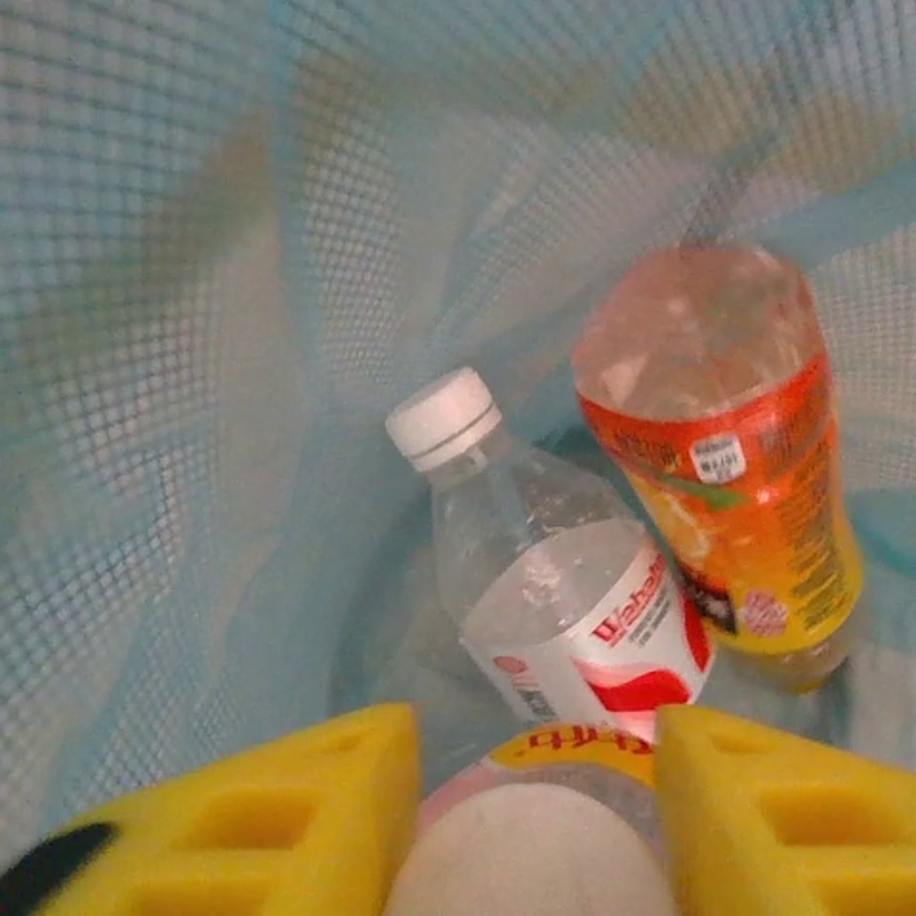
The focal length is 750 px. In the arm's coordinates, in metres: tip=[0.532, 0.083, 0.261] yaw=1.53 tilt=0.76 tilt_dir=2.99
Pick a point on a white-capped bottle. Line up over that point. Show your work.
White-capped bottle: pixel (571, 611)
Spot straight below the gripper: (537, 744)
Error right in the image ≈ 0.023 m
Error up in the image ≈ 0.028 m
Image right, in the arm's axes = (cos(yaw), sin(yaw)) = (cos(1.53), sin(1.53)) = (0.041, 0.999)
Image up, in the arm's axes = (-sin(yaw), cos(yaw)) = (-0.999, 0.041)
Move = error right × image right + error up × image up = 0.023 × (0.041, 0.999) + 0.028 × (-0.999, 0.041) = (-0.027, 0.024) m
Target = tip + move = (0.532, 0.083) + (-0.027, 0.024) = (0.505, 0.107) m
Length of the move = √((-0.027)² + 0.024²) = 0.036 m
Already lined up (within 0.02 m)? 0.036 ≥ 0.02, so no
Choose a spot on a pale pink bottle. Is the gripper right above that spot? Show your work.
Pale pink bottle: pixel (533, 848)
Spot straight below the gripper: (537, 744)
Error right in the image ≈ -0.002 m
Error up in the image ≈ -0.009 m
Image right, in the arm's axes = (cos(yaw), sin(yaw)) = (cos(1.53), sin(1.53)) = (0.041, 0.999)
Image up, in the arm's axes = (-sin(yaw), cos(yaw)) = (-0.999, 0.041)
Move = error right × image right + error up × image up = -0.002 × (0.041, 0.999) + (-0.009) × (-0.999, 0.041) = (0.009, -0.002) m
Target = tip + move = (0.532, 0.083) + (0.009, -0.002) = (0.541, 0.081) m
Length of the move = √(0.009² + (-0.002)²) = 0.009 m
Lined up (within 0.02 m)? 0.009 < 0.02, so yes
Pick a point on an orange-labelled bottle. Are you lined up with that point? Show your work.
Orange-labelled bottle: pixel (731, 478)
Spot straight below the gripper: (537, 744)
Error right in the image ≈ 0.055 m
Error up in the image ≈ 0.055 m
Image right, in the arm's axes = (cos(yaw), sin(yaw)) = (cos(1.53), sin(1.53)) = (0.041, 0.999)
Image up, in the arm's axes = (-sin(yaw), cos(yaw)) = (-0.999, 0.041)
Move = error right × image right + error up × image up = 0.055 × (0.041, 0.999) + 0.055 × (-0.999, 0.041) = (-0.053, 0.057) m
Target = tip + move = (0.532, 0.083) + (-0.053, 0.057) = (0.479, 0.140) m
Length of the move = √((-0.053)² + 0.057²) = 0.078 m
Lined up (within 0.02 m)? 0.078 ≥ 0.02, so no
